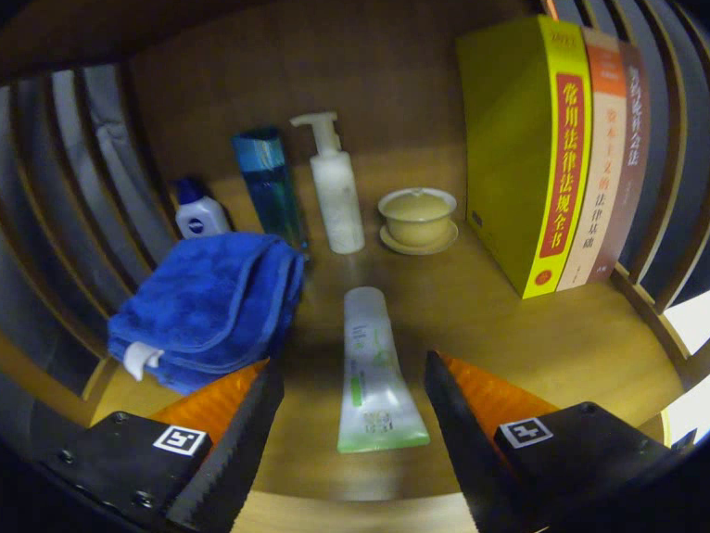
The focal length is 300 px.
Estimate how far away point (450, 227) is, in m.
0.346
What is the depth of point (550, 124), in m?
0.157
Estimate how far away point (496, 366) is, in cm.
19.8
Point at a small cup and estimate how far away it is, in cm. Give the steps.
Position in the image: (415, 210)
Edges: (385, 217), (448, 217)
Apparent size = 448 - 385 = 63 px
True size: about 6.7 cm
Depth = focal length * true size / apparent size = 300 * 6.7 / 63 = 31.9 cm
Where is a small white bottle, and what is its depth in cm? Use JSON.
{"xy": [333, 175], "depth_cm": 32.7}
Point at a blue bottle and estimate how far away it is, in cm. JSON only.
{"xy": [255, 143], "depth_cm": 28.4}
